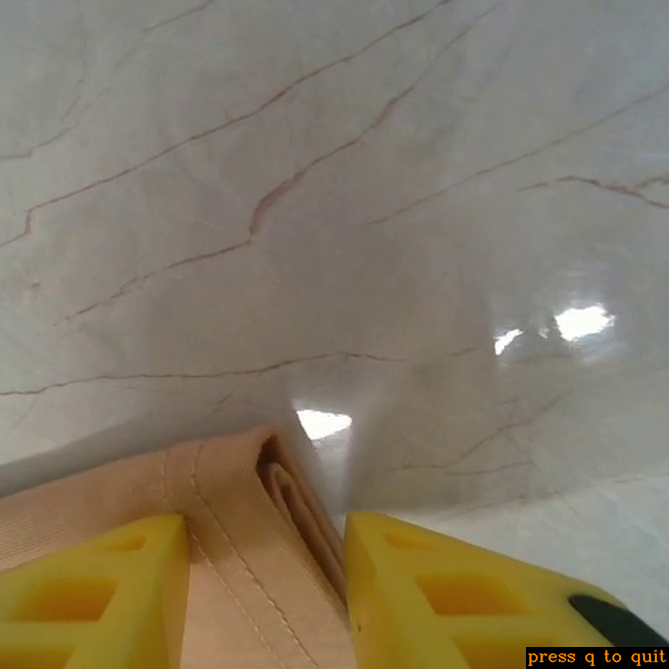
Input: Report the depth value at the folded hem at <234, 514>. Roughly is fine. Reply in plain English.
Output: The camera sees the folded hem at <234, 514> at a depth of 9 centimeters.
